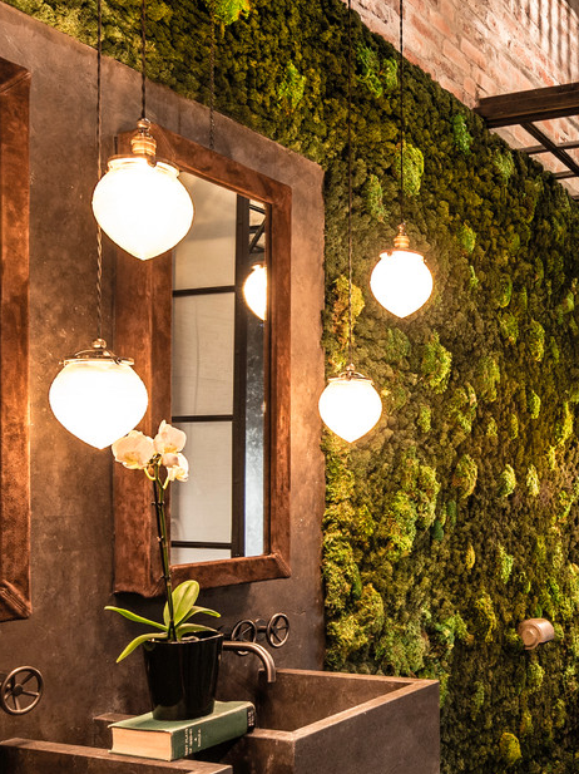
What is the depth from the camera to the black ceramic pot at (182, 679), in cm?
206.6
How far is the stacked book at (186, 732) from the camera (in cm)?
198.7
